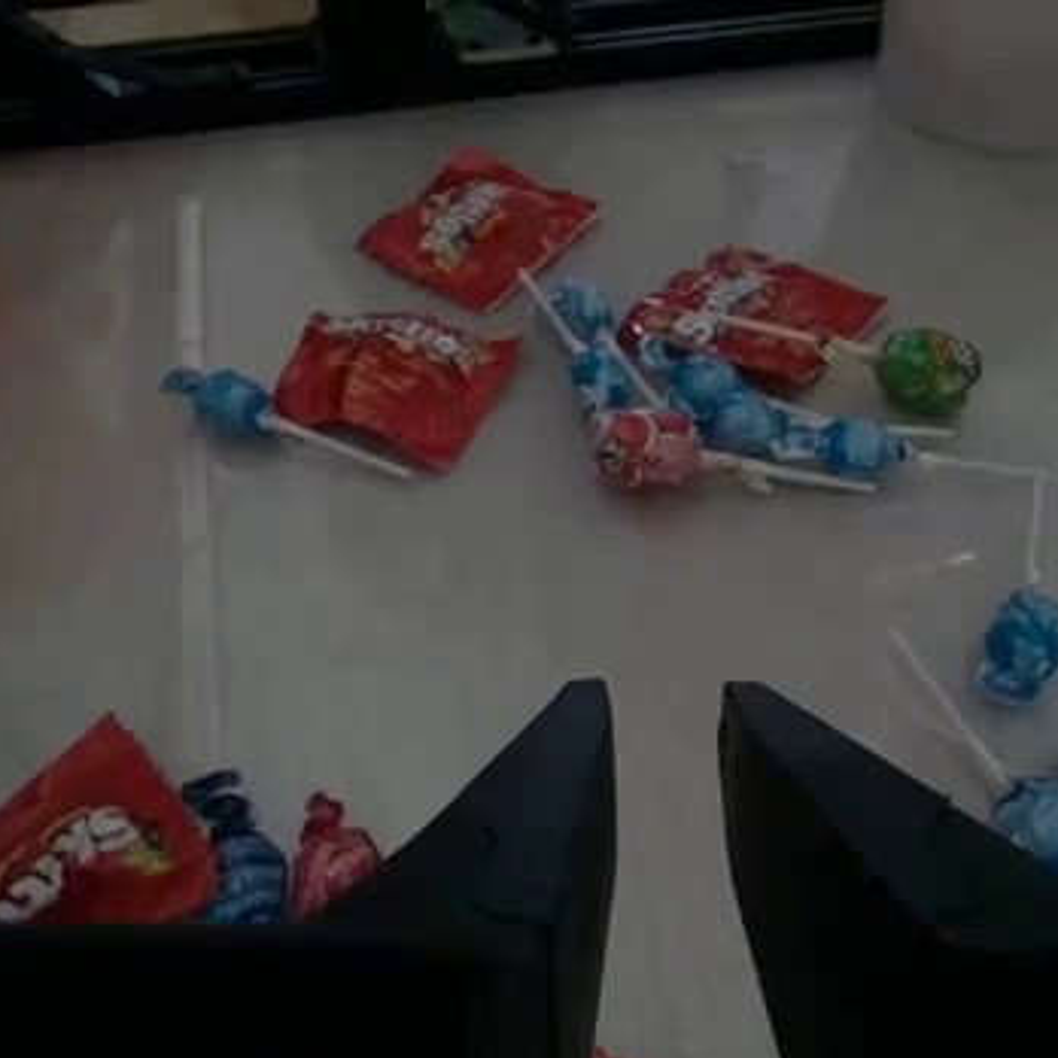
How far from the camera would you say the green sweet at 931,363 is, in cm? That's 32.1 cm.
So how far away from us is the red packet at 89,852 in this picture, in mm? It's roughly 203 mm from the lens.
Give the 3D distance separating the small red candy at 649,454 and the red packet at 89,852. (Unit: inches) I get 6.9 in.
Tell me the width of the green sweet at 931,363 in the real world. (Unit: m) It measures about 0.030 m.
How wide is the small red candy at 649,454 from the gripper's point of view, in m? My estimate is 0.032 m.
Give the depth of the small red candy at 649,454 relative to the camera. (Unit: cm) Approximately 29.1 cm.
